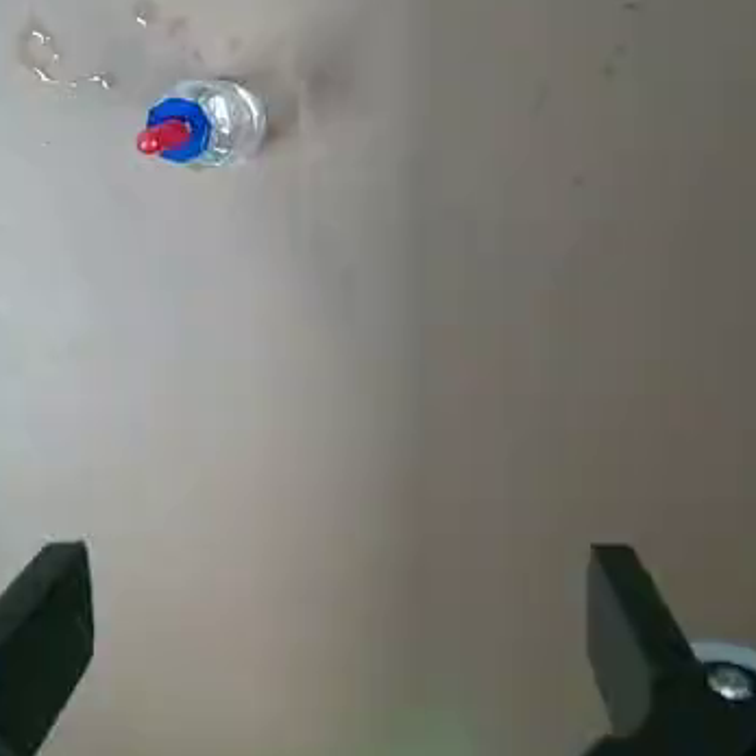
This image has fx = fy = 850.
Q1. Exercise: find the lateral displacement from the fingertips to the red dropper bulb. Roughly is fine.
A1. left: 0.12 m

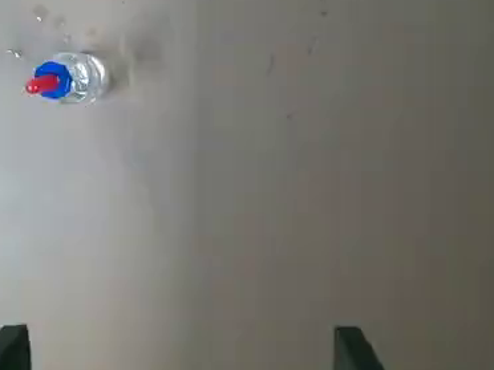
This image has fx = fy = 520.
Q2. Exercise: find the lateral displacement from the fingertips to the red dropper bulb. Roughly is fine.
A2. left: 0.15 m

